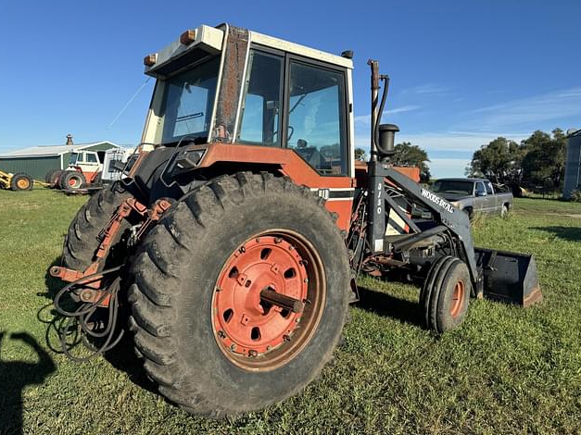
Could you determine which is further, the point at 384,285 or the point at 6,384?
the point at 384,285

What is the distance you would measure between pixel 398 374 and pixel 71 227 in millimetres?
3106

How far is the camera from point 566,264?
24.0ft

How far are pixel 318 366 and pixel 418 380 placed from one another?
83 centimetres

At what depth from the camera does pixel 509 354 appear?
368 cm

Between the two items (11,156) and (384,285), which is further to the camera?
(11,156)

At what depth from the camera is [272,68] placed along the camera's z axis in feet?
11.2

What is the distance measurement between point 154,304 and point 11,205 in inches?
700

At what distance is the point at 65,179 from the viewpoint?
932 inches

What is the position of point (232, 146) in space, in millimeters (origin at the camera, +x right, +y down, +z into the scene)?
(-406, -494, 2865)

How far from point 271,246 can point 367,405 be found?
1288 mm

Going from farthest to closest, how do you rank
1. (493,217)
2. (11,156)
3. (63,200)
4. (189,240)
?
(11,156) → (63,200) → (493,217) → (189,240)

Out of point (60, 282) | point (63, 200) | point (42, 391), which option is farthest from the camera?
point (63, 200)

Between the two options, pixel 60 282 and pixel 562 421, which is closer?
pixel 562 421

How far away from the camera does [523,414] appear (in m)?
2.82

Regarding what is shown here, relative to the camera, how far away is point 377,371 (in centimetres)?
332

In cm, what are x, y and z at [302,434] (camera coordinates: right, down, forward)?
(7, 134, 253)

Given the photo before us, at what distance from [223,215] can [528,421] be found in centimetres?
244

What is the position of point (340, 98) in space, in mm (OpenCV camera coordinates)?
(480, -1143, 3955)

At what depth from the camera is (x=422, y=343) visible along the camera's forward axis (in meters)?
3.85

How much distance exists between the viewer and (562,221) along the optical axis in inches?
567

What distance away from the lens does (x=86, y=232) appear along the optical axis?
355 cm

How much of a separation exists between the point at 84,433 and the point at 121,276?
105 centimetres
